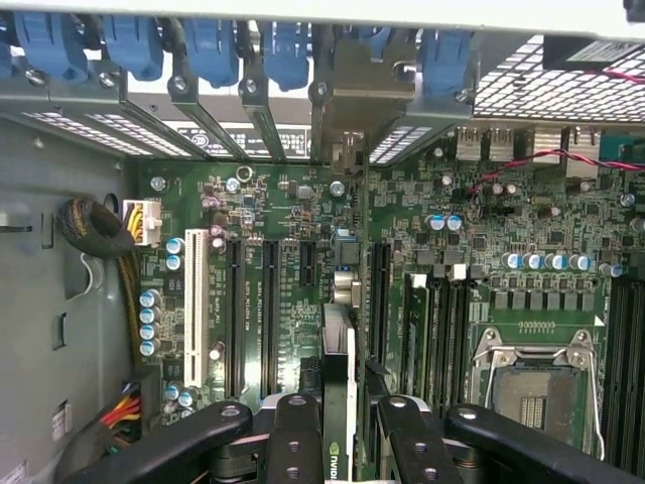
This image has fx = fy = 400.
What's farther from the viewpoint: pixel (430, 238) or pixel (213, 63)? Pixel (430, 238).
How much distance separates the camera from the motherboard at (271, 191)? 22.4 centimeters.
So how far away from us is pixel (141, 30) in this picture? 9.8 centimeters.
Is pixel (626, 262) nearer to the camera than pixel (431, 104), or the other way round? Pixel (431, 104).
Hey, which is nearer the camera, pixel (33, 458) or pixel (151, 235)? Pixel (33, 458).
